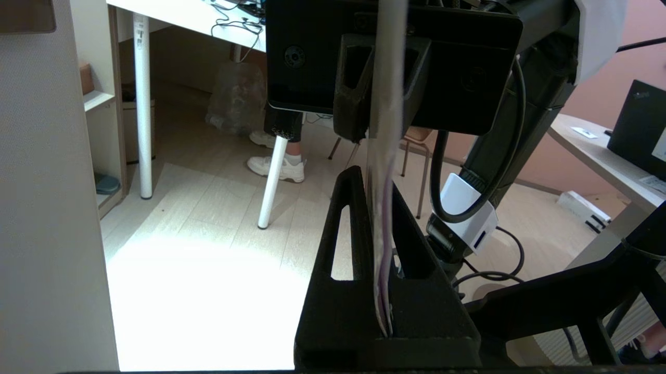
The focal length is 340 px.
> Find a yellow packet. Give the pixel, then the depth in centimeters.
I can't tell, because I don't see any yellow packet.
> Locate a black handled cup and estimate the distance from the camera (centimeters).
I don't see any black handled cup in this image.
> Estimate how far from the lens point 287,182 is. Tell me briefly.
Roughly 169 cm from the viewpoint.
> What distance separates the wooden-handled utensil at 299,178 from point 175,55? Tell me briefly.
I don't see a wooden-handled utensil.
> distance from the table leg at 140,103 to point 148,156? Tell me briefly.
It's about 21 cm.
